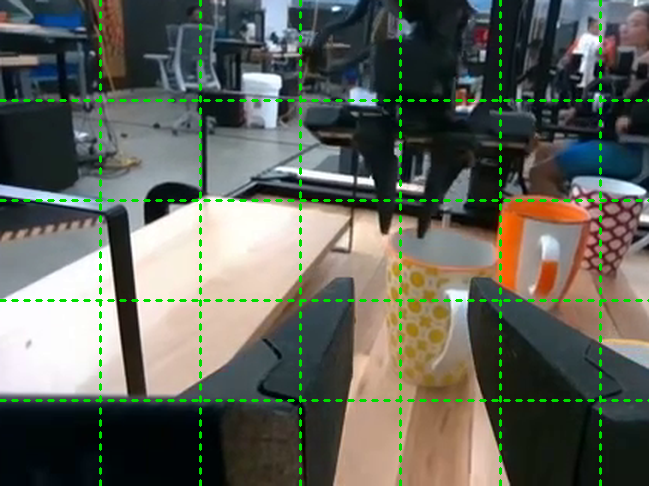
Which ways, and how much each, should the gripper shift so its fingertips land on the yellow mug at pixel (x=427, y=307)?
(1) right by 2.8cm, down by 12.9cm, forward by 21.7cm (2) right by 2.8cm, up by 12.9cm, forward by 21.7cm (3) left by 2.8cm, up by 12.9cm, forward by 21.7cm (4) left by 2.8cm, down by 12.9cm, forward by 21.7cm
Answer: 1
